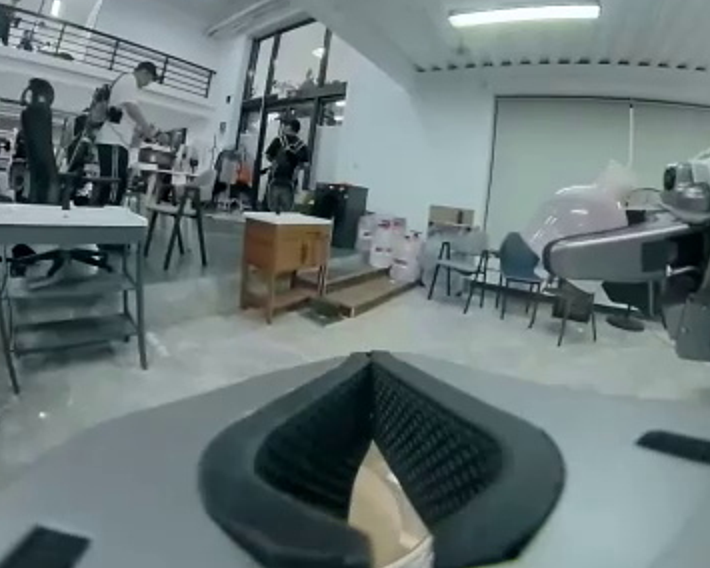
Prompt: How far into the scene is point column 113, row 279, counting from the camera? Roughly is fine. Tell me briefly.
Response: About 5 ft.

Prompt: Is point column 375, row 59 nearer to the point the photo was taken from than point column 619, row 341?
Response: No.

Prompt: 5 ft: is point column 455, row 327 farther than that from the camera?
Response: Yes.

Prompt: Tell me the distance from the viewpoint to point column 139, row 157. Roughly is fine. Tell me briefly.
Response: About 8 ft from the camera.

